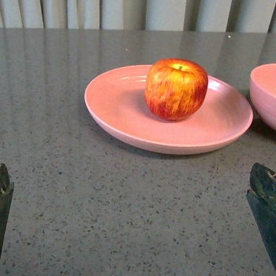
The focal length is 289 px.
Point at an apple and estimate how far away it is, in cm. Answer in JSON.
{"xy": [176, 89], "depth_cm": 30.0}
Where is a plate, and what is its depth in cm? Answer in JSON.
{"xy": [117, 104], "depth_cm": 36.9}
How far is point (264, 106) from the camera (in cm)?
30.0
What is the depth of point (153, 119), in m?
0.341
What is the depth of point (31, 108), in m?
0.370
